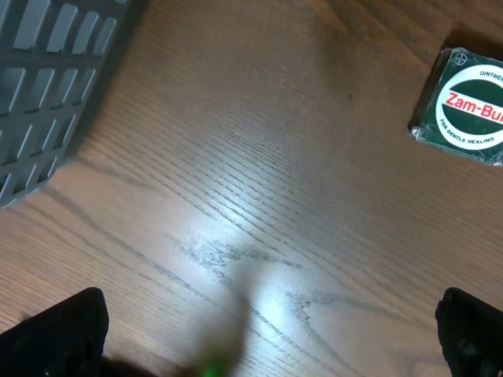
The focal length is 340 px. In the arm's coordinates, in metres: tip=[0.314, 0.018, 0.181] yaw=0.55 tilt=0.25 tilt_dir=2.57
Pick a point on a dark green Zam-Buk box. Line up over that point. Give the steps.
Dark green Zam-Buk box: pixel (481, 91)
Where the gripper would land: (293, 174)
Error right in the image: about 0.124 m
Error up in the image: about 0.066 m
Image right, in the arm's axes = (cos(yaw), sin(yaw)) = (cos(0.55), sin(0.55)) = (0.853, 0.523)
Image up, in the arm's axes = (-sin(yaw), cos(yaw)) = (-0.523, 0.853)
Move = error right * image right + error up * image up = 0.124 * (0.853, 0.523) + 0.066 * (-0.523, 0.853) = (0.071, 0.121) m
New position = tip + move = (0.314, 0.018) + (0.071, 0.121) = (0.385, 0.139) m
Length of the move = sqrt(0.071^2 + 0.121^2) = 0.140 m
Lined up before moving (within 0.02 m)? 0.140 >= 0.02, so no
